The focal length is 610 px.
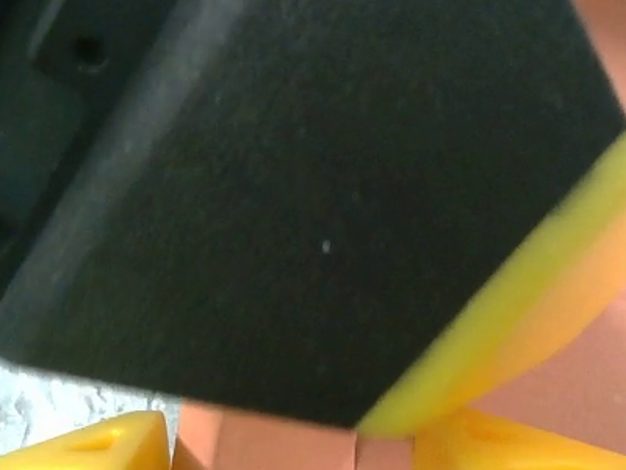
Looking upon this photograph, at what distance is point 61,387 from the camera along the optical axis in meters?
0.221

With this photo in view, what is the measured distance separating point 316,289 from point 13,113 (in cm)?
3.2

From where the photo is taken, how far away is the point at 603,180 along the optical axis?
50 millimetres

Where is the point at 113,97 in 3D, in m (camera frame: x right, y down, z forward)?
(-0.017, -0.012, 0.050)

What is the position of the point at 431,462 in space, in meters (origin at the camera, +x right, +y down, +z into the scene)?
(0.016, 0.031, 0.086)

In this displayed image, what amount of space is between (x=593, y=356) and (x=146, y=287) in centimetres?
9.1

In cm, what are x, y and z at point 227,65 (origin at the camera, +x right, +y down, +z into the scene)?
(-0.6, -1.2, 4.3)

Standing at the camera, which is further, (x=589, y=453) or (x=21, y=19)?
(x=589, y=453)

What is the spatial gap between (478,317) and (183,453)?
56 millimetres

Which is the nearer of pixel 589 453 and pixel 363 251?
pixel 363 251

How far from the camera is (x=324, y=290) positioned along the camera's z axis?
5.1 centimetres

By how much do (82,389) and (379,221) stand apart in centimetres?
20.3

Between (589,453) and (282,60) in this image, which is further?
(589,453)

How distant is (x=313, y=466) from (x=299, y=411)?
0.057 m

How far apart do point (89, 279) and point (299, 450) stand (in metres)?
0.065

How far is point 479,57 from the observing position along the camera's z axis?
1.77 inches

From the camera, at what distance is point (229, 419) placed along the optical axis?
0.089m

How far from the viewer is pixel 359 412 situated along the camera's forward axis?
0.057 m

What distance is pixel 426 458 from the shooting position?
0.290ft

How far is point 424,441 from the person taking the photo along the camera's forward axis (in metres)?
0.089

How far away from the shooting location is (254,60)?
0.142 ft
